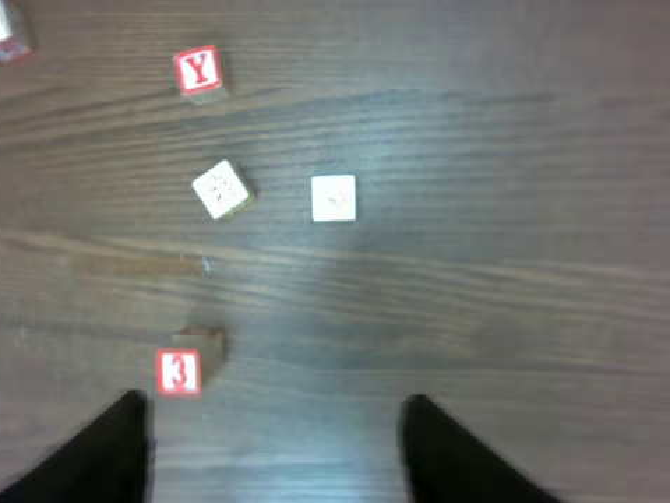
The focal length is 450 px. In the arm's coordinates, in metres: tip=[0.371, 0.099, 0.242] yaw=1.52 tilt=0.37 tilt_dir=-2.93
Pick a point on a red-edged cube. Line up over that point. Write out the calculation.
Red-edged cube: at (197, 63)
Going straight down, the gripper lands at: (323, 273)
Gap right in the image: about -0.088 m
Gap up in the image: about 0.148 m
Image right, in the arm's axes = (cos(yaw), sin(yaw)) = (cos(1.52), sin(1.52)) = (0.051, 0.999)
Image up, in the arm's axes = (-sin(yaw), cos(yaw)) = (-0.999, 0.051)
Move = gap right * image right + gap up * image up = -0.088 * (0.051, 0.999) + 0.148 * (-0.999, 0.051) = (-0.152, -0.080) m
Target = tip + move = (0.371, 0.099) + (-0.152, -0.080) = (0.219, 0.019) m
Distance to move = sqrt((-0.152)^2 + (-0.080)^2) = 0.172 m
Lined up to begin with (within 0.02 m)? 0.172 >= 0.02, so no
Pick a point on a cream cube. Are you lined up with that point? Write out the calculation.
Cream cube: at (222, 189)
Going straight down, the gripper lands at: (323, 273)
Gap right in the image: about -0.070 m
Gap up in the image: about 0.062 m
Image right, in the arm's axes = (cos(yaw), sin(yaw)) = (cos(1.52), sin(1.52)) = (0.051, 0.999)
Image up, in the arm's axes = (-sin(yaw), cos(yaw)) = (-0.999, 0.051)
Move = gap right * image right + gap up * image up = -0.070 * (0.051, 0.999) + 0.062 * (-0.999, 0.051) = (-0.066, -0.067) m
Target = tip + move = (0.371, 0.099) + (-0.066, -0.067) = (0.305, 0.032) m
Distance to move = sqrt((-0.066)^2 + (-0.067)^2) = 0.094 m
Lined up (within 0.02 m)? 0.094 >= 0.02, so no
